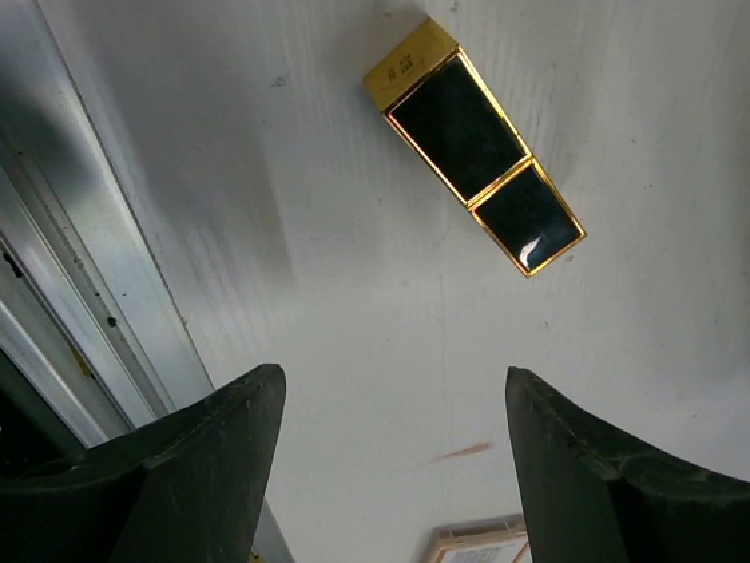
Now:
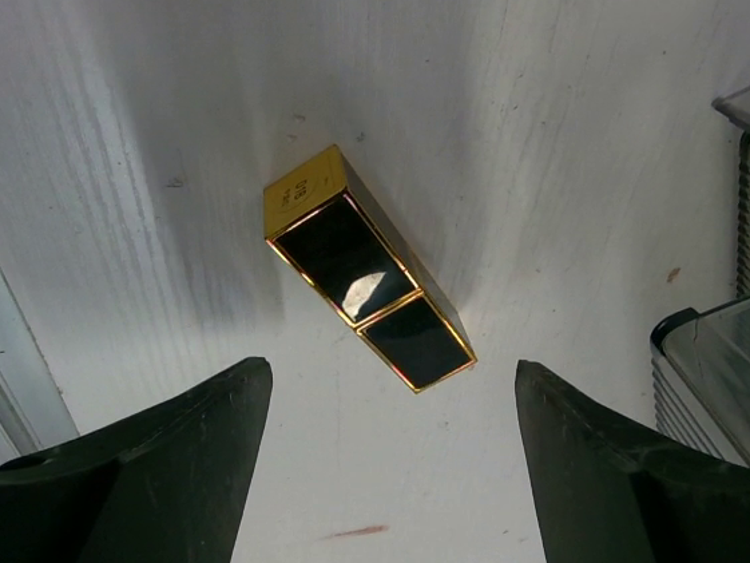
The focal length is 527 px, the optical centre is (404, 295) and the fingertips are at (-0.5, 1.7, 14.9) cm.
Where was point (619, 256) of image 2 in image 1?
[717, 114]
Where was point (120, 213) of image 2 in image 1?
[231, 119]
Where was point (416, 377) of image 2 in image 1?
[528, 259]
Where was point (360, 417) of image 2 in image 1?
[462, 324]
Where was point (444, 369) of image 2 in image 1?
[555, 247]
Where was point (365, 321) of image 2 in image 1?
[478, 198]
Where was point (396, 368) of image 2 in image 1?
[508, 250]
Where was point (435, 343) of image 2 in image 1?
[545, 217]
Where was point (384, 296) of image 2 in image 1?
[495, 167]
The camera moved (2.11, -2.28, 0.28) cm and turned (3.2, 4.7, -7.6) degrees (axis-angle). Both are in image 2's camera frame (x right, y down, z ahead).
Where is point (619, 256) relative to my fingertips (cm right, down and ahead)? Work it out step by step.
Match in image 1: (717, 114)
Lens distortion: small
Corrected for the turn = (717, 114) rotated by (-3.2, -4.7, 7.6) degrees = (675, 191)
Disparity in y = 191 - 256 = -65 px
Pixels from centre = 191 - 295 = -104 px
Depth = (focal length * move down - pixels from centre * move ahead) / disparity = (527 * (-2.28) - (-104) * 0.28) / (-65) = (-1201.56 - (-29.12)) / (-65) = -1172.44 / (-65) = 18.0 cm
Right of the camera = (x - centre x) * depth / focal length = (619 - 404) * 18.0 / 527 = 7.3 cm
Down from the camera = (y - centre y) * depth / focal length = (256 - 295) * 18.0 / 527 = -1.3 cm
From the fingertips = (right, down, depth) - fingertips = (7.3, -1.3, 18.0) - (-0.5, 1.7, 14.9) = (7.8, -3.0, 3.1) cm
Would closing now pinch that exact spot? no
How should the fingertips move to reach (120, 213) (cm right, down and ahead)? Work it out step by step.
Match in image 1: (231, 119)
Lens distortion: small
Corrected for the turn = (231, 119) rotated by (-3.2, -4.7, 7.6) degrees = (209, 122)
Disparity in y = 122 - 213 = -91 px
Pixels from centre = 122 - 295 = -173 px
Depth = (focal length * move down - pixels from centre * move ahead) / disparity = (527 * (-2.28) - (-173) * 0.28) / (-91) = (-1201.56 - (-48.44)) / (-91) = -1153.12 / (-91) = 12.7 cm
Right of the camera = (x - centre x) * depth / focal length = (120 - 404) * 12.7 / 527 = -6.8 cm
Down from the camera = (y - centre y) * depth / focal length = (213 - 295) * 12.7 / 527 = -2.0 cm
From the fingertips = (right, down, depth) - fingertips = (-6.8, -2.0, 12.7) - (-0.5, 1.7, 14.9) = (-6.3, -3.7, -2.2) cm
Would closing now pinch that exact spot? no
